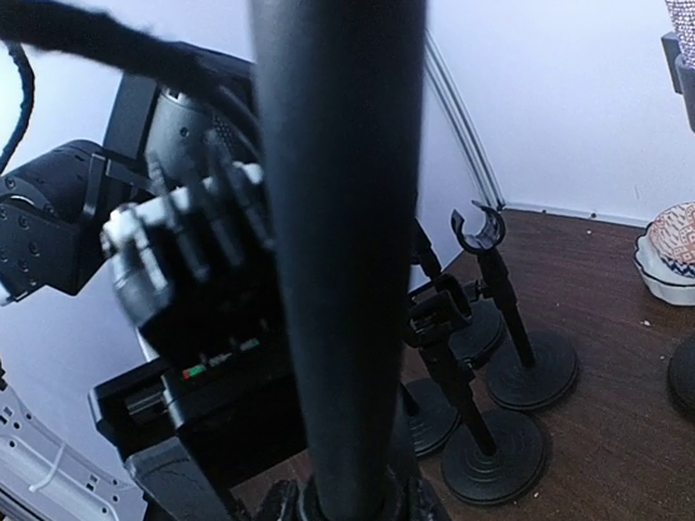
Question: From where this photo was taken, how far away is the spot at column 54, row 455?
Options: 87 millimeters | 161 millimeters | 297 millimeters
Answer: 297 millimeters

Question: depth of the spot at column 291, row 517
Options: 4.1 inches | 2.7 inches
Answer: 2.7 inches

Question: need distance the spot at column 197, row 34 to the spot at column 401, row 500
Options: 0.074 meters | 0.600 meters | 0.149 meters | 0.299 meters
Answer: 0.600 meters

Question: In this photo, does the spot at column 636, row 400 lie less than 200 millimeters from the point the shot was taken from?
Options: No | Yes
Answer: No

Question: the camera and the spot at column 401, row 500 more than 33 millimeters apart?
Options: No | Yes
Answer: Yes

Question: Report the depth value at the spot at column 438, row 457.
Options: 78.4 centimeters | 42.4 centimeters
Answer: 42.4 centimeters

